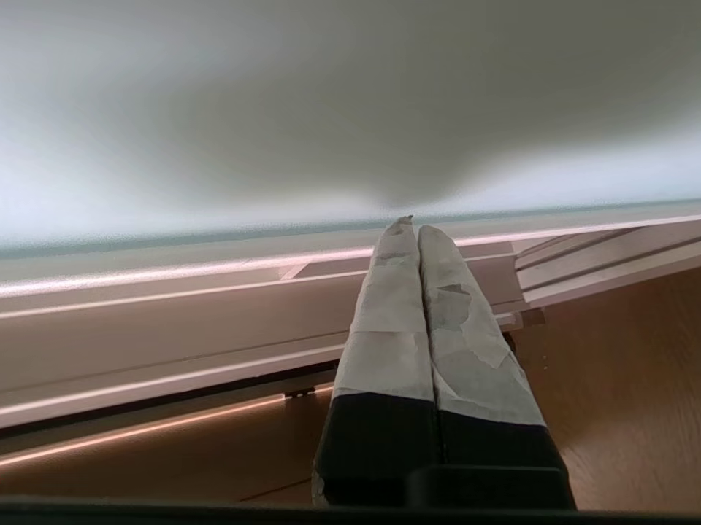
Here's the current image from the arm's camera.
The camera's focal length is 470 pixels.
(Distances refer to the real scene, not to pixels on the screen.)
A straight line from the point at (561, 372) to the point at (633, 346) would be 176mm long.
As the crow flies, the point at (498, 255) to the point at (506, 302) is 90mm.
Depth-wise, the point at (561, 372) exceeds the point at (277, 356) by 208mm.
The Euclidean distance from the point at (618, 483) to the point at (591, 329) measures 276mm.
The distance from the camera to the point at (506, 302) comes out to 869mm.
